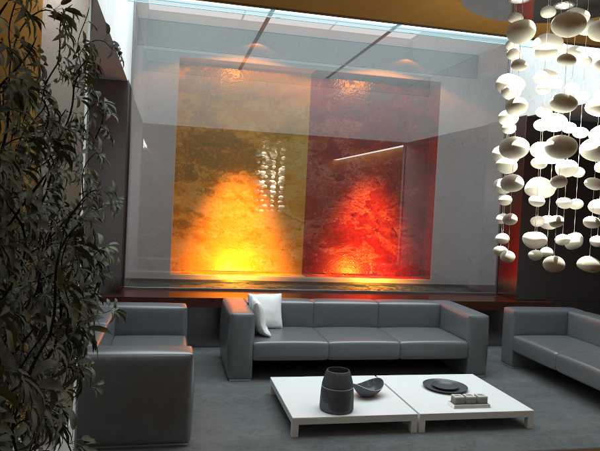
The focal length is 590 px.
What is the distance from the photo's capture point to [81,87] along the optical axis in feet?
9.93

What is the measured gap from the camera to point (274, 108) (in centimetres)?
738

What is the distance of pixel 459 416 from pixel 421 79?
4.65 meters

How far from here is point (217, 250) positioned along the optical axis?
7.32 m

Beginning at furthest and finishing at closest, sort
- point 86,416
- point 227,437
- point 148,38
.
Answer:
point 148,38 → point 227,437 → point 86,416

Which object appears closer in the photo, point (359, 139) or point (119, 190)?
point (119, 190)

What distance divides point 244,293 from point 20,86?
5.76 m

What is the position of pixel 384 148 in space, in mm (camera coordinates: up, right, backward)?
(1011, 1107, -7723)

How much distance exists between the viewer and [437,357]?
6099 mm

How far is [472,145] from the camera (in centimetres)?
800

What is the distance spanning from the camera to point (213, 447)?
4.16m

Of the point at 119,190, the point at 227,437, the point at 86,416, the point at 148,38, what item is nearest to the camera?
the point at 86,416

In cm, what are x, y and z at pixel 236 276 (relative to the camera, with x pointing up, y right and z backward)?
(-64, -80, -739)

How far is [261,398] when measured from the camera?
5219 millimetres

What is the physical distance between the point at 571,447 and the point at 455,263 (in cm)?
372

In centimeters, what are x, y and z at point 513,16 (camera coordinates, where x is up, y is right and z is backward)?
(113, 115, -316)

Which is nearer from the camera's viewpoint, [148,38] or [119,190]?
[119,190]

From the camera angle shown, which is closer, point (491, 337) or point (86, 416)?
point (86, 416)

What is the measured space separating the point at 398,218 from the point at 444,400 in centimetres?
324

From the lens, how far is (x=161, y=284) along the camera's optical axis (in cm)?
719

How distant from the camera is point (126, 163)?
672cm

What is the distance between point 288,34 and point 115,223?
10.4 feet

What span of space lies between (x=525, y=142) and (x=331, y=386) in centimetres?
242
